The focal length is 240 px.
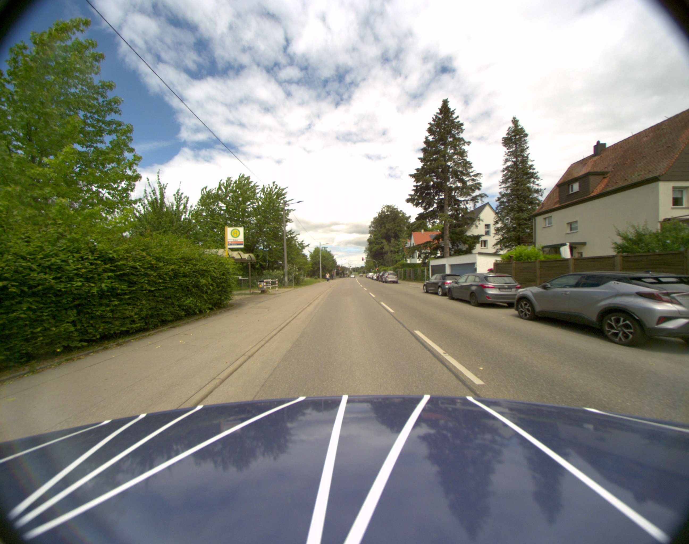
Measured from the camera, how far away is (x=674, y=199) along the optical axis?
1465cm

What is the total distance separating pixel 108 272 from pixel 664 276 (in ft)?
49.9

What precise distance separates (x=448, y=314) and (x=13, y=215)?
11.4 metres

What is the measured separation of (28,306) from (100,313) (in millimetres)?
1136

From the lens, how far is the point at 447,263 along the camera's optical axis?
87.4ft

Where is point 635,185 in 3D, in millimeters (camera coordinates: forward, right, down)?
(15213, 18205, -5601)

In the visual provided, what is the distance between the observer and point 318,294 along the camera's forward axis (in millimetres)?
17497

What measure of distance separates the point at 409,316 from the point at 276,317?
4.97m

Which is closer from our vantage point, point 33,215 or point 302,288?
point 33,215

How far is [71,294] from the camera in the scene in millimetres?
4284

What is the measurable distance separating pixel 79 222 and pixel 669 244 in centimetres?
1942

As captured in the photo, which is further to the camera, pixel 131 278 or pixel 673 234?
pixel 673 234

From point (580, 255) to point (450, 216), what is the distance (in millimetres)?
17551

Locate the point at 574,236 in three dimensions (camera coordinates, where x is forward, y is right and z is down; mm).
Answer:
(19481, 18405, -3071)

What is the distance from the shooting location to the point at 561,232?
2071cm

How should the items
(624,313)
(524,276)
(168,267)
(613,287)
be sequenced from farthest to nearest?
(524,276) > (168,267) > (613,287) > (624,313)

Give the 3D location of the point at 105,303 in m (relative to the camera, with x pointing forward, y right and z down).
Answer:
(4.90, -4.87, 0.57)

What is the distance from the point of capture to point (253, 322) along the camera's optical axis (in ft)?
26.3

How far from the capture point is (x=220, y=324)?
7727 mm

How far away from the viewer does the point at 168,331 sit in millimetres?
6677

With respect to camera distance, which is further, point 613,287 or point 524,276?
point 524,276

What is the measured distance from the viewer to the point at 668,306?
175 inches

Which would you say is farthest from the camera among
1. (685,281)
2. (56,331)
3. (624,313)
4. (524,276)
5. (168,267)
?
(524,276)
